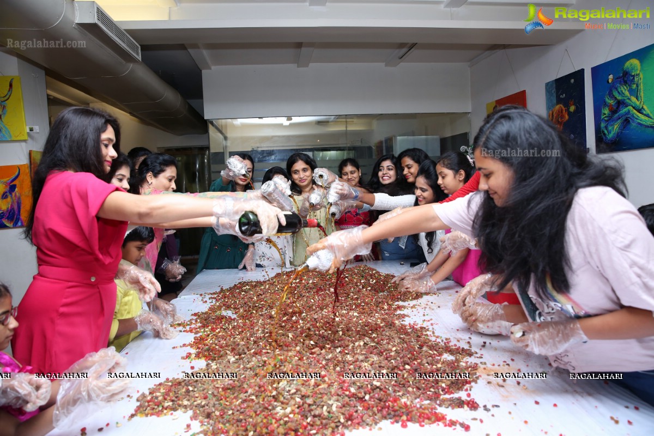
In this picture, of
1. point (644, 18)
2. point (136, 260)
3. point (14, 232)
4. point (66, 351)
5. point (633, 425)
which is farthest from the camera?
point (14, 232)

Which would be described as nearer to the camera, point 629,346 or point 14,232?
point 629,346

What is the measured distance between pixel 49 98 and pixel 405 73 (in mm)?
4543

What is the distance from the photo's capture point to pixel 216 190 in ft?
12.0

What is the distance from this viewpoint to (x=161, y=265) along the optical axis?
110 inches

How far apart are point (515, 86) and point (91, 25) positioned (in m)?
3.85

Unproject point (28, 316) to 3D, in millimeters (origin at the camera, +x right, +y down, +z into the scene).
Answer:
(-953, 315, 1267)

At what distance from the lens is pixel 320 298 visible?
81.7 inches

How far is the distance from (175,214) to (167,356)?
2.15ft

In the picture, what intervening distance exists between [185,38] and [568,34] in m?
3.15

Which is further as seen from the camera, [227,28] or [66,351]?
[227,28]

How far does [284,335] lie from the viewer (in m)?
1.62

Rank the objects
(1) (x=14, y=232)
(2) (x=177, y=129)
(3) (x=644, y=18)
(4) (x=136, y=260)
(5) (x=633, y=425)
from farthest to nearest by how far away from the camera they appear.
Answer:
(2) (x=177, y=129), (1) (x=14, y=232), (3) (x=644, y=18), (4) (x=136, y=260), (5) (x=633, y=425)

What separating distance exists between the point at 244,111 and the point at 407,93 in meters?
2.07

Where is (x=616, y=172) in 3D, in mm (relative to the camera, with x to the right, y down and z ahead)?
(827, -130, 1134)

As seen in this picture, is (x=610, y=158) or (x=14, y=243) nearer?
(x=610, y=158)

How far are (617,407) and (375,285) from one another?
1287 mm

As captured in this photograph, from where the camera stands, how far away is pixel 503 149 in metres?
1.13

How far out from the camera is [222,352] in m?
1.50

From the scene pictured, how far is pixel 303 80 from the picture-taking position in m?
4.92

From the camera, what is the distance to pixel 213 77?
4.82 meters

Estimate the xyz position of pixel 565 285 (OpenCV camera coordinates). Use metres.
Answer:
(0.66, 0.19, 1.09)

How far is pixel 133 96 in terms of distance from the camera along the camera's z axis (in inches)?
156
